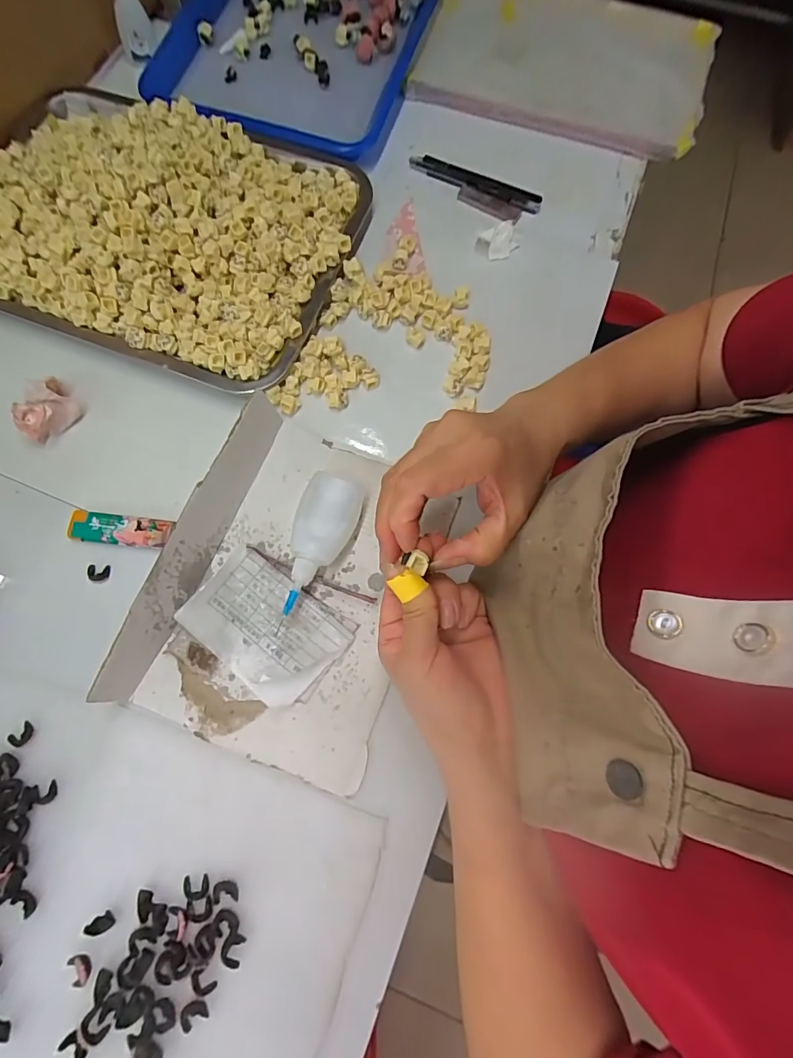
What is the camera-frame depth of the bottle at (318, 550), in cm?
32.1
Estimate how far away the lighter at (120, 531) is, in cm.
33.8
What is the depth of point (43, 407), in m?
0.334
